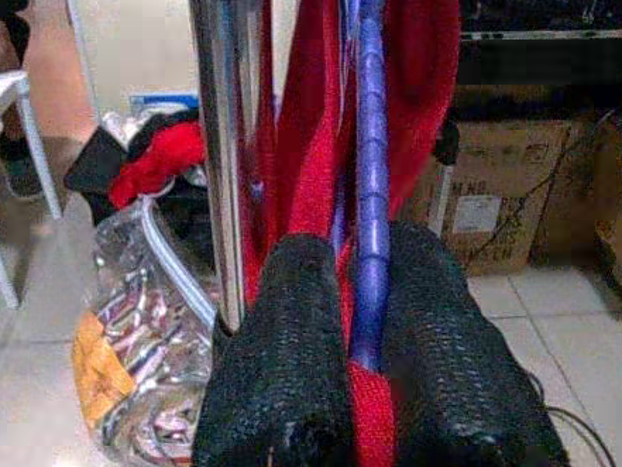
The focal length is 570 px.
Estimate the distance between the camera and the spot at (x=578, y=130).
[a] 106.3 cm
[b] 178.0 cm
[c] 63.5 cm
[d] 298.0 cm
Answer:
[a] 106.3 cm
Find the difference in distance from the camera, the spot at (x=528, y=175) versus the spot at (x=258, y=304).
[a] 104.3 cm
[b] 51.8 cm
Answer:
[a] 104.3 cm
How long would a straight line from the spot at (x=158, y=366) to the spot at (x=578, y=130) be?
[a] 139.5 cm
[b] 85.8 cm
Answer:
[b] 85.8 cm
Could you estimate how far the spot at (x=158, y=366) is from the camera?
[a] 92.4 cm
[b] 57.8 cm
Answer:
[a] 92.4 cm
